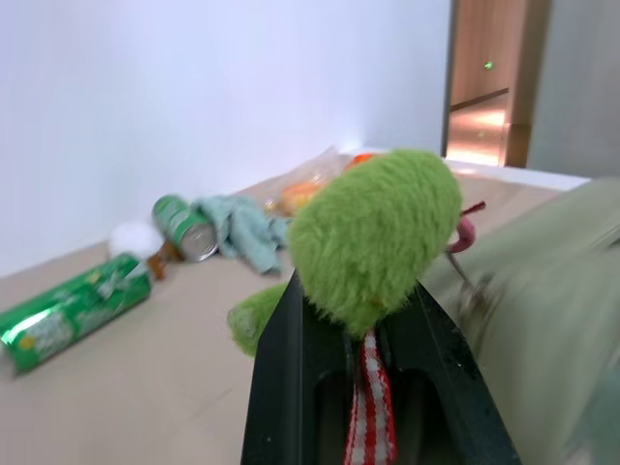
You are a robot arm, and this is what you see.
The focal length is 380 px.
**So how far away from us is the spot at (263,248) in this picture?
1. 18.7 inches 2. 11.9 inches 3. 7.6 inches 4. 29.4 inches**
1

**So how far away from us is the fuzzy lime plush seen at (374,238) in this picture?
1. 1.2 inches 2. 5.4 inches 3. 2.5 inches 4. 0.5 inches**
3

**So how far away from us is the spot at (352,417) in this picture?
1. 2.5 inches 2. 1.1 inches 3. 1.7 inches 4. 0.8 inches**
1

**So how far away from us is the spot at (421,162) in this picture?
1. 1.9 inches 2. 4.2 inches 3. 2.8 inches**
3

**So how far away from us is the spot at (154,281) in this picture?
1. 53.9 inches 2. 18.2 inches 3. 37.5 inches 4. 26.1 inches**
2

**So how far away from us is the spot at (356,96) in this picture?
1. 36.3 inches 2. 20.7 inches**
1

